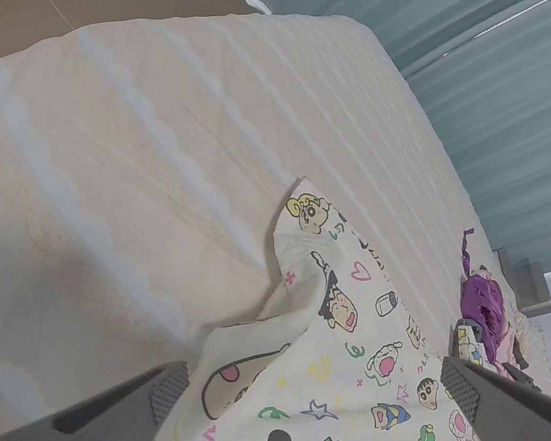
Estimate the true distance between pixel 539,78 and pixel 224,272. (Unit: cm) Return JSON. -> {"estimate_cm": 158.2}
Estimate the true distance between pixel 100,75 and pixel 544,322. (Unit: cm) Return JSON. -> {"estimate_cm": 218.9}
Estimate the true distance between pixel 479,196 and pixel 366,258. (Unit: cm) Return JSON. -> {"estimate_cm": 157.0}
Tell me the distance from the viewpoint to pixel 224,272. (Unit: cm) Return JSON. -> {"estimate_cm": 17.1}
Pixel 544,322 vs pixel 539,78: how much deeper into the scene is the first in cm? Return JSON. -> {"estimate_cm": 31.6}
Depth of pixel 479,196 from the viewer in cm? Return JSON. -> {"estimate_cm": 134.7}
